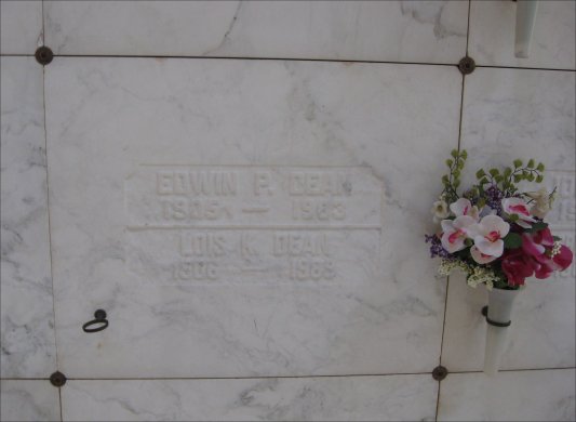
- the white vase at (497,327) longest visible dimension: 18 cm
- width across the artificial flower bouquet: 30 cm
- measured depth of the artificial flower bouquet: 116 cm
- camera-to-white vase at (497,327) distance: 126 cm
